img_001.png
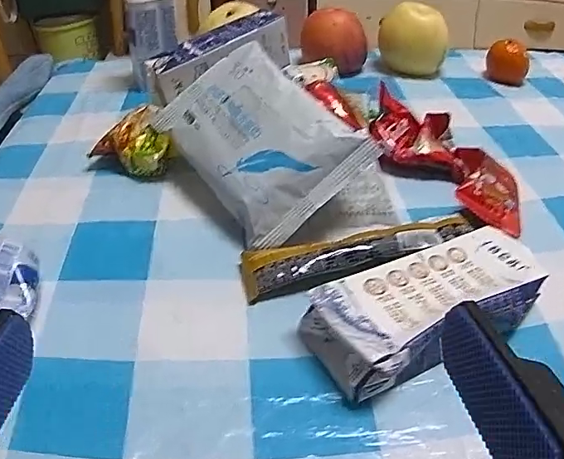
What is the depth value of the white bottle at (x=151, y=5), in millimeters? Roughly 437 millimeters.
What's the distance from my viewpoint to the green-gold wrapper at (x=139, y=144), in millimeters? It's about 355 millimeters away.
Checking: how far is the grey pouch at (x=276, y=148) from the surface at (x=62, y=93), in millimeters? I get 314 millimeters.
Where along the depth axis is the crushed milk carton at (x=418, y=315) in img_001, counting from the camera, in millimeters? Approximately 234 millimeters.
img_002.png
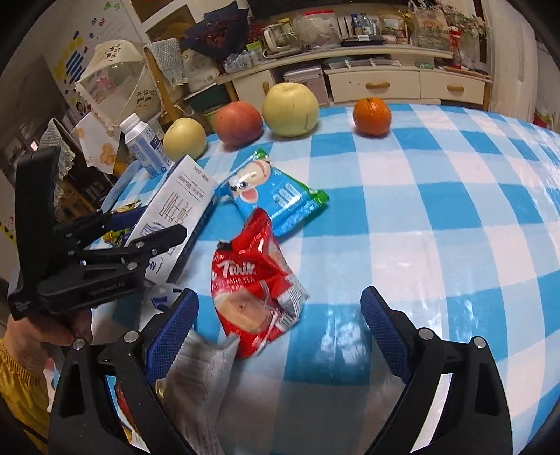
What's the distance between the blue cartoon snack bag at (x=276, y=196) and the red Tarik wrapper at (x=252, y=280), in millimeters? That's roughly 82 millimeters.
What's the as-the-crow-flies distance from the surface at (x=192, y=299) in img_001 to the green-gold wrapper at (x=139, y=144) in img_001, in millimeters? I'd say 138 millimeters.
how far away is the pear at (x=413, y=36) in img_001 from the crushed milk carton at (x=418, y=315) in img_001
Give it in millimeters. It's about 357 millimeters.
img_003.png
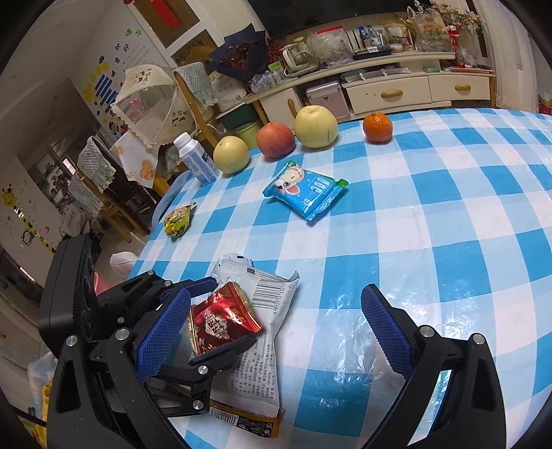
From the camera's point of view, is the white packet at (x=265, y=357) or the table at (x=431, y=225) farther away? the table
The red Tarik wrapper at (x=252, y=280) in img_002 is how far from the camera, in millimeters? Looks like 140 millimeters.
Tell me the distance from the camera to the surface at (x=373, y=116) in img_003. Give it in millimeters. The depth is 281 millimeters.
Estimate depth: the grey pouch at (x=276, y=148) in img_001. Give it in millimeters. Somewhere near 301 millimeters.
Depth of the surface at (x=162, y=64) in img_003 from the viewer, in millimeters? The camera is 1243 millimeters from the surface at (x=162, y=64) in img_003.
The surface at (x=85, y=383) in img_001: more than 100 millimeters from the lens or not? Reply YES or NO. YES
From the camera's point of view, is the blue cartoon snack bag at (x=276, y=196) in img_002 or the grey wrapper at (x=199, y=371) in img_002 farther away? It would be the blue cartoon snack bag.
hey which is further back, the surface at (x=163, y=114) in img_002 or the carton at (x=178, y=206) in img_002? Farther: the surface at (x=163, y=114) in img_002
